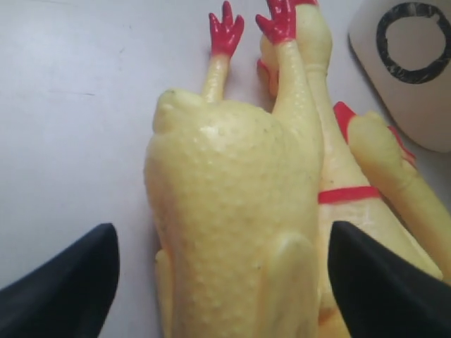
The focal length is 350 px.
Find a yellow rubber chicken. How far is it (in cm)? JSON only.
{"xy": [232, 172], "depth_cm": 12.8}
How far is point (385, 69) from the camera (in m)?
0.29
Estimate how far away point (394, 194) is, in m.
0.24
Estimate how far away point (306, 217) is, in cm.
13.8
